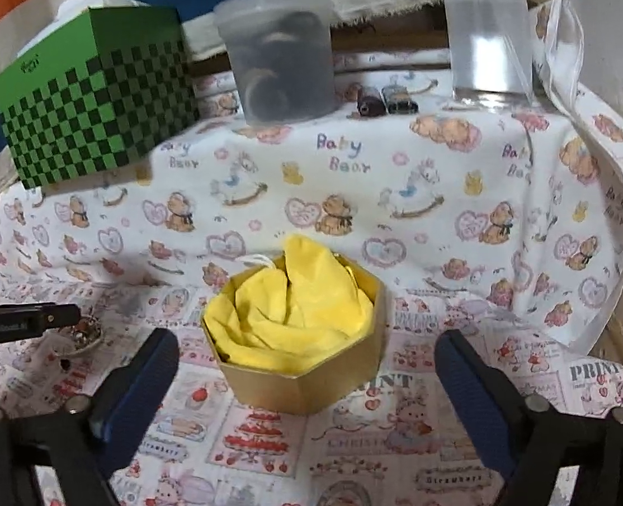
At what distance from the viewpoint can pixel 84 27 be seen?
16.8cm

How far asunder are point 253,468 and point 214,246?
0.185 m

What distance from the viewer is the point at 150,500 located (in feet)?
0.469

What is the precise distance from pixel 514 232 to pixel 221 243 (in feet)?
0.797

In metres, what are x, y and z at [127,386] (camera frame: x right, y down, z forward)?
(-0.046, 0.034, 0.073)

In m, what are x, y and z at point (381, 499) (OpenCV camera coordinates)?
(0.036, 0.125, 0.139)

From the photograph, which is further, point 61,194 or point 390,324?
point 61,194

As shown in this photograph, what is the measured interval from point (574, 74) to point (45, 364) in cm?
50.7

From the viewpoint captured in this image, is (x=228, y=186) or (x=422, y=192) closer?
(x=422, y=192)

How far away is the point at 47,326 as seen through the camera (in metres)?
0.197

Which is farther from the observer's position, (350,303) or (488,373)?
(350,303)

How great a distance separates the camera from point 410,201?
0.763 ft

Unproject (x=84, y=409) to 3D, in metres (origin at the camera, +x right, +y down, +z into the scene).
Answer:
(-0.054, 0.038, 0.062)

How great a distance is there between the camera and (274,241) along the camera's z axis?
28.0 centimetres

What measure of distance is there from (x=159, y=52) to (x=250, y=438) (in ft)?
1.050

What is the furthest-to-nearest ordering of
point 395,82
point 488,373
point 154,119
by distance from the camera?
1. point 395,82
2. point 154,119
3. point 488,373

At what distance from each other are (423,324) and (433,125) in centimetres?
14.5

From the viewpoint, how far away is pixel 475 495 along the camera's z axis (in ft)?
0.423

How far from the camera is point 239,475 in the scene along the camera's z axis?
0.160 m

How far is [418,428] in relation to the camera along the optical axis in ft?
0.561

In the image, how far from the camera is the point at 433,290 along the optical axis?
27.9 cm

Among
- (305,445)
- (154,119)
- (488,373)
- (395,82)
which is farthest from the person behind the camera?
(395,82)

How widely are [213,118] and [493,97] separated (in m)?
0.267
